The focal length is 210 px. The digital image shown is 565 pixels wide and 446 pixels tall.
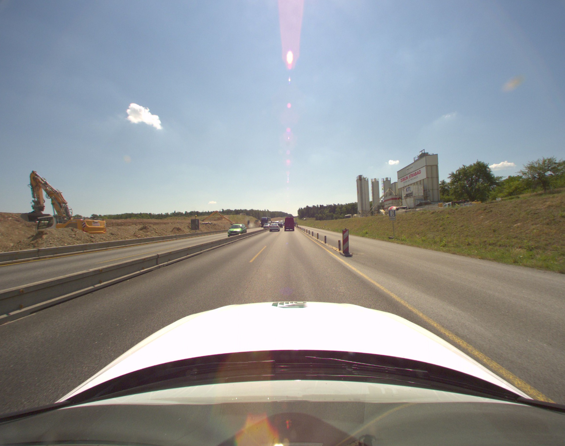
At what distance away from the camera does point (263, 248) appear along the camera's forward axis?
13.0 m

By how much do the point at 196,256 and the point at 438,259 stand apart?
1053 centimetres

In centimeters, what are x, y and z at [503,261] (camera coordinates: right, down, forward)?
(868, 156, 844)

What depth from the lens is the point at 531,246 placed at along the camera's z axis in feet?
32.8

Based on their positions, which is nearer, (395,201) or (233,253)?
(233,253)

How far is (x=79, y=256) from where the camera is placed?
11113 mm

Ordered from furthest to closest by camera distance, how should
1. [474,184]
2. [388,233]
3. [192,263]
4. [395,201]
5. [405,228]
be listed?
[395,201], [474,184], [388,233], [405,228], [192,263]

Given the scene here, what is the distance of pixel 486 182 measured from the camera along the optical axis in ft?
170

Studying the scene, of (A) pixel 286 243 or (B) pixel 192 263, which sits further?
(A) pixel 286 243

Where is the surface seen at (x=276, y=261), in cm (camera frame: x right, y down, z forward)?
(-40, 158, 855)

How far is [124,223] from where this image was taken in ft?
170

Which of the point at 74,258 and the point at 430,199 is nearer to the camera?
the point at 74,258

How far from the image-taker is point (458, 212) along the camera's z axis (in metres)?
18.0

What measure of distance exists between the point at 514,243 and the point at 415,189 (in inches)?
1881

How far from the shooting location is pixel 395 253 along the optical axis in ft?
34.1

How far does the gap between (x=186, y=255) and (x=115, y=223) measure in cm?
5282

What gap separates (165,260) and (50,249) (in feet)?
24.3

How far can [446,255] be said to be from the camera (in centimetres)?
967

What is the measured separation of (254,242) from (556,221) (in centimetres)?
1765

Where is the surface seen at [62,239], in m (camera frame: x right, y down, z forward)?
(-16.98, 1.31, 16.04)

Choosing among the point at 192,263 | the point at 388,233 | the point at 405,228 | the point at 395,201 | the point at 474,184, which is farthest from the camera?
the point at 395,201

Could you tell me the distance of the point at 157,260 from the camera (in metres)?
7.45

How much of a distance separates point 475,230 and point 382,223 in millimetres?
15725
